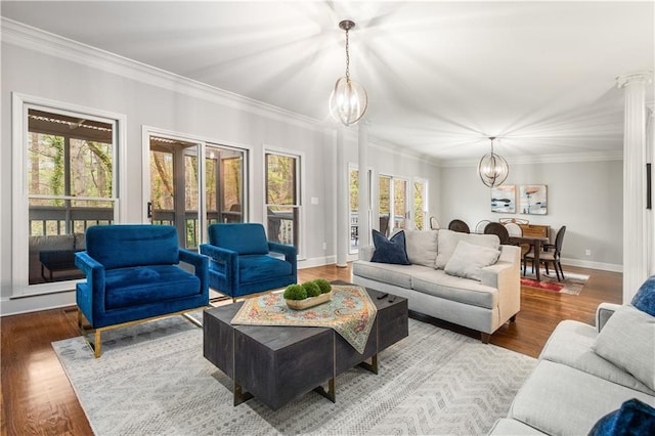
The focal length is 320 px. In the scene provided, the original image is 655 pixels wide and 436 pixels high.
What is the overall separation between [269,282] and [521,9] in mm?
3391

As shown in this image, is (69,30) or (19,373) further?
(69,30)

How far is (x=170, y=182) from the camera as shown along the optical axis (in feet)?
14.1

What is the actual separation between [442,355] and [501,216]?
24.3 ft

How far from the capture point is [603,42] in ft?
9.86

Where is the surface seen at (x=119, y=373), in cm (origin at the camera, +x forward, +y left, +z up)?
(214, 138, -103)

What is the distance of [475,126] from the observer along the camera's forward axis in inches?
235

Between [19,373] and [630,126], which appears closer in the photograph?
[19,373]

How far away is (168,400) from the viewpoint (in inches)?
72.7

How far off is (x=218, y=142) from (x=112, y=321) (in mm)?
2896

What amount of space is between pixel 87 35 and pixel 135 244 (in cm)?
209

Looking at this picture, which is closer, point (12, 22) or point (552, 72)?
point (12, 22)

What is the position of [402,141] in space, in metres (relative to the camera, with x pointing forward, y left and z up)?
(7.43, -1.74, 1.76)

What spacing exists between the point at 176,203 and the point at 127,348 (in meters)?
2.28

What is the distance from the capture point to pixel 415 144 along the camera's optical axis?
771 centimetres

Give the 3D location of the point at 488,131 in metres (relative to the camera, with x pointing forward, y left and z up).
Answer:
(6.27, -3.14, 1.69)

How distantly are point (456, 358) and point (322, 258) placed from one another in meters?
3.93

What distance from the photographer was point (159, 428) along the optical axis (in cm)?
162

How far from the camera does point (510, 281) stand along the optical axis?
2.97m

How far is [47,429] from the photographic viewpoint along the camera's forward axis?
160cm

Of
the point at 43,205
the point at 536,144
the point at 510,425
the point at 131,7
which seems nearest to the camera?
the point at 510,425

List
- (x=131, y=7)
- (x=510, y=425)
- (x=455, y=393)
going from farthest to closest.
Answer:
(x=131, y=7)
(x=455, y=393)
(x=510, y=425)

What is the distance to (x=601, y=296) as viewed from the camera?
444cm
